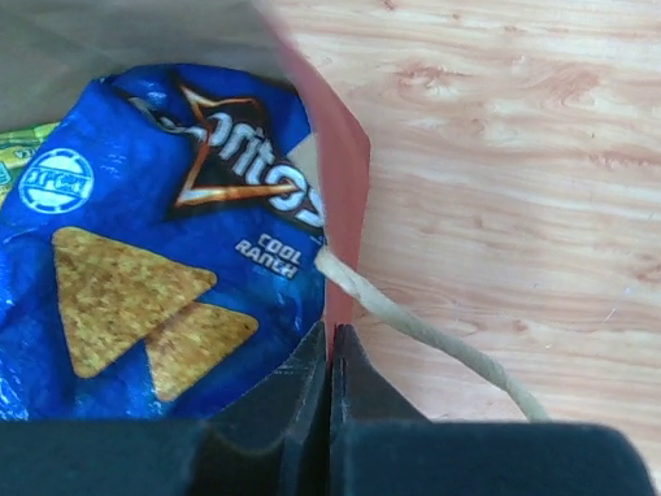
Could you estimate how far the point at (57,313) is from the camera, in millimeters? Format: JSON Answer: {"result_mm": 216}
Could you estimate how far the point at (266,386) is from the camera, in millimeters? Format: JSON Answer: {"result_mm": 95}
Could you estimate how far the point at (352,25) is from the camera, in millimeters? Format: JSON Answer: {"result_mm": 419}
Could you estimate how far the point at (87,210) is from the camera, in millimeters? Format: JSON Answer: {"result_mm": 224}
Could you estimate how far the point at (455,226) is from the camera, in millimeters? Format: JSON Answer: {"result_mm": 383}
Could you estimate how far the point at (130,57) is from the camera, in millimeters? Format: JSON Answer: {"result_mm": 267}
